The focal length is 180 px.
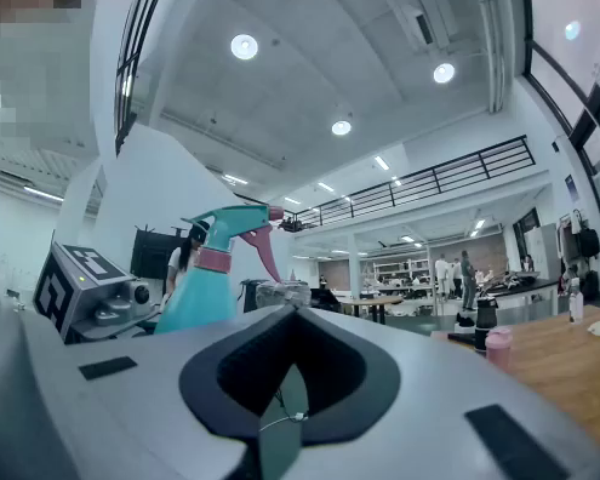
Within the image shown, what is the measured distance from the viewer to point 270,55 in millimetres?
2319

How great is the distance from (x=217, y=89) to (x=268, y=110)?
1.199 meters

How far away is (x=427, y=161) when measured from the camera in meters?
3.430

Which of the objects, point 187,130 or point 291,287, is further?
point 187,130

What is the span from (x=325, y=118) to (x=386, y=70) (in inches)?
66.94

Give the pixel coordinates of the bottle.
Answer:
(192, 284)

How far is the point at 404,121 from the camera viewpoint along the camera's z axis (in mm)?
3559

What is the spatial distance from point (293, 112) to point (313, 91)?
64.9 centimetres

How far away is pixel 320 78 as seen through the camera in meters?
2.789

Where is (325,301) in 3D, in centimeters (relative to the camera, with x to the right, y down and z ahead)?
(37.6, 91.8, 268.8)

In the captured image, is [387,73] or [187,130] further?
[187,130]

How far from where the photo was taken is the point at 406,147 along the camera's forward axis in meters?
3.822

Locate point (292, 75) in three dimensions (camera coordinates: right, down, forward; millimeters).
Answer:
(-147, -3180, 2733)

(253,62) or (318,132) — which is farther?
(318,132)

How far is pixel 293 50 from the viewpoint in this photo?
2.263 metres

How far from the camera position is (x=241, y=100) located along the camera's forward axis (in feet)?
10.267

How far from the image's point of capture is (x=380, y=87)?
9.642 ft

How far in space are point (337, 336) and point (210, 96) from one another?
4595 millimetres
